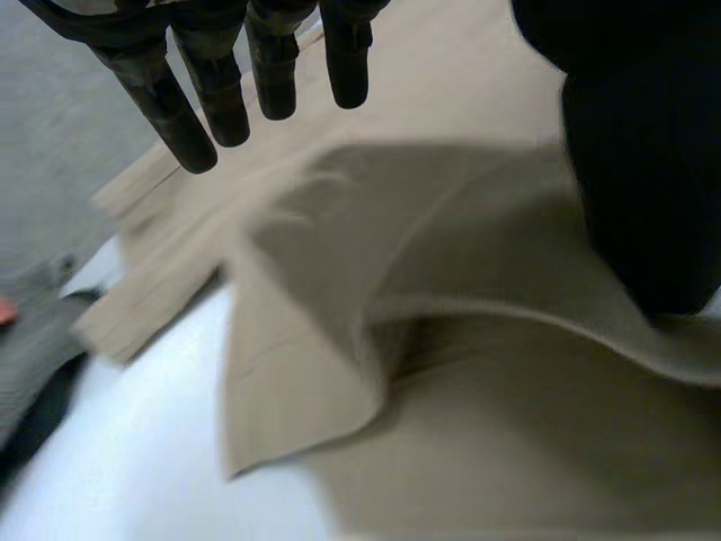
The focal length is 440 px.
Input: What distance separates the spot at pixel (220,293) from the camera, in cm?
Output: The depth is 29.4 cm.
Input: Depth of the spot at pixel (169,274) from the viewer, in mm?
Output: I'd say 317 mm.
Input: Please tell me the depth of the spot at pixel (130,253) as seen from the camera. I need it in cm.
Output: Approximately 40.5 cm.
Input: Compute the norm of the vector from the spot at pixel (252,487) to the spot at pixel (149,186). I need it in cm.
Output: 35.2 cm
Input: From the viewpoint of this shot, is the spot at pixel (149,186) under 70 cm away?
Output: Yes
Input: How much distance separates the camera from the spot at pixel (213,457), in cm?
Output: Somewhere near 20.3 cm.
